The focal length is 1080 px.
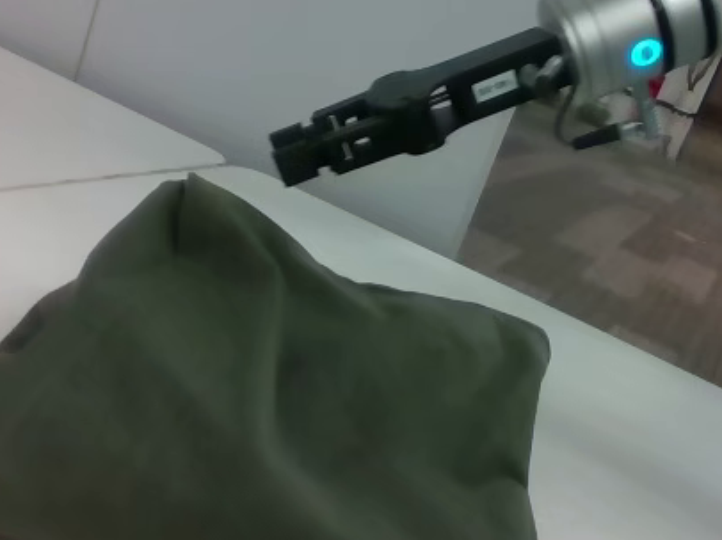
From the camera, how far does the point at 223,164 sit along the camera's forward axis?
2.977 ft

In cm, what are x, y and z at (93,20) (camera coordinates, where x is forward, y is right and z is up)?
(99.0, -24.2, 22.7)

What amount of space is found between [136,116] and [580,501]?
569mm

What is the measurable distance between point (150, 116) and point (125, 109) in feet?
0.10

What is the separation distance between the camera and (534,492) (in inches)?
20.65

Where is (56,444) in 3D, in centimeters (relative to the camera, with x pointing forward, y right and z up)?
(37.3, -10.2, -5.8)

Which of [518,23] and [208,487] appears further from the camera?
[518,23]

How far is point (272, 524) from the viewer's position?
37.4 centimetres

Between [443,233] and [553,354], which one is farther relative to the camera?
[443,233]

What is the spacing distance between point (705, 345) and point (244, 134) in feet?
9.99

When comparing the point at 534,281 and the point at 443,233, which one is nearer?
the point at 443,233

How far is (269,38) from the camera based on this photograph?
0.93 m

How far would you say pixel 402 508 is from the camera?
41.7 cm

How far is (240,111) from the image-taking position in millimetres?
955

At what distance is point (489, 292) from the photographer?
2.655ft

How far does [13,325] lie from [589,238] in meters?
4.28

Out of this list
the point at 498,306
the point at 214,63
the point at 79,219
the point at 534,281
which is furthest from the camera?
the point at 534,281

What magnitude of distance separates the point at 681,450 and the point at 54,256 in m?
0.38

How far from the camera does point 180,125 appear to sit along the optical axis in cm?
97.9

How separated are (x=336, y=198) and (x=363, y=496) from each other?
537 mm

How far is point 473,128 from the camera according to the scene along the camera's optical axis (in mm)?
881

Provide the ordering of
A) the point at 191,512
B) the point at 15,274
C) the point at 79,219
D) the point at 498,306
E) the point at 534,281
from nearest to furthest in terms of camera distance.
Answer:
the point at 191,512 < the point at 15,274 < the point at 79,219 < the point at 498,306 < the point at 534,281

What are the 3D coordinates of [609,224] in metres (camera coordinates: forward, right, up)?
(5.048, 1.167, 0.213)
